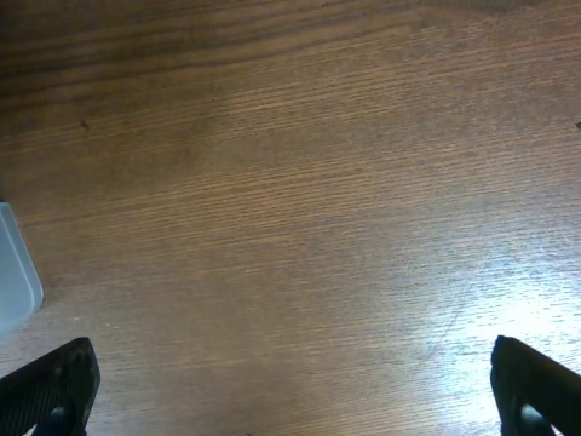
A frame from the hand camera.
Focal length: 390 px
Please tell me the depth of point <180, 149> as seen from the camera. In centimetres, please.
Around 23.0 centimetres
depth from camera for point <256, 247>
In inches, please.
Around 9.3 inches
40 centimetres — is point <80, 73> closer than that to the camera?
Yes
